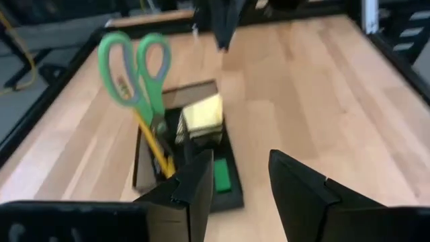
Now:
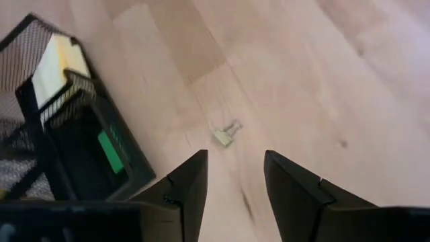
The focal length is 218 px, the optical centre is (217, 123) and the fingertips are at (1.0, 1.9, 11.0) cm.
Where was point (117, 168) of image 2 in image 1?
[221, 187]
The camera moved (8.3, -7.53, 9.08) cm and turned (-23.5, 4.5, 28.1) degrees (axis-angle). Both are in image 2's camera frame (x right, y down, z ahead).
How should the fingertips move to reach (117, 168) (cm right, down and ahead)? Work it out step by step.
Match in image 1: (221, 187)
Lens distortion: small
Corrected for the turn = (221, 187) rotated by (23.5, -4.5, -28.1) degrees = (212, 94)
Shift in x = 212 - 117 = 95 px
Pixels from centre = 212 - 217 = -5 px
Depth = (focal length * move right - pixels from centre * move ahead) / shift = (218 * 8.3 - (-5) * 9.08) / 95 = (1809.4 - (-45.4)) / 95 = 1854.8 / 95 = 19.5 cm
Right of the camera = (x - centre x) * depth / focal length = (117 - 217) * 19.5 / 218 = -8.9 cm
Down from the camera = (y - centre y) * depth / focal length = (168 - 123) * 19.5 / 218 = 4.0 cm
From the fingertips = (right, down, depth) - fingertips = (-8.9, 4.0, 19.5) - (1.0, 1.9, 11.0) = (-9.9, 2.1, 8.5) cm
If I closed now, would that point be between the fingertips? no
